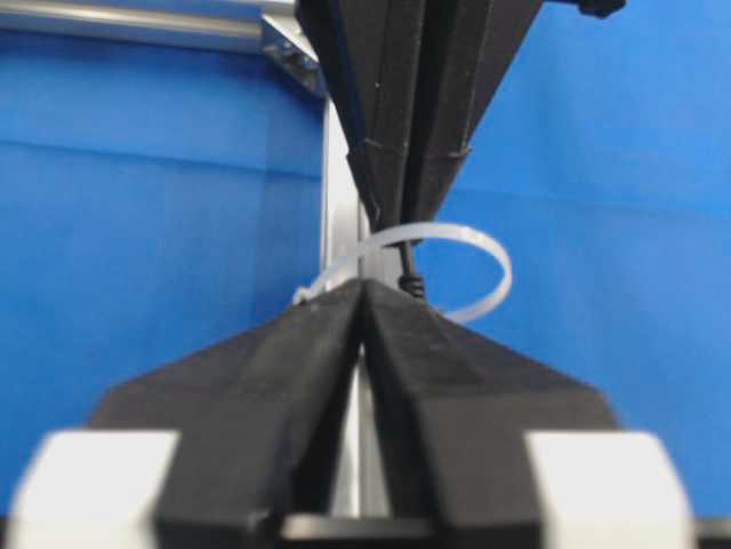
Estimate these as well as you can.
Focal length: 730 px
Input: which is deeper the point at (708, 506) or the point at (128, 170)
Output: The point at (128, 170).
Input: Estimate depth: the point at (119, 275). A rough figure will do. Don't use digits.
Output: Ten inches.
Input: From this vantage point, how far off is the point at (176, 72)? A rough figure will do. Don't use digits.
Output: Thirteen inches.
Input: If I drew a straight line from the point at (41, 304) to the point at (176, 72), how long would it be? A rough figure will do. Don't use digits.
Output: Five inches.
Input: the depth at the point at (122, 208)? A rough figure will do. Don't use digits.
Output: Eleven inches.
Input: Would you say the point at (208, 490) lies more than 2 inches from where the camera is?
Output: Yes.
Input: what is distance of the point at (41, 304) to the camera
A rough figure will do. Don't use digits.
Output: Ten inches.
Input: Determine the distance from the point at (208, 490) to the point at (122, 208). A rough figure will do. Don't use digits.
Output: Nine inches.
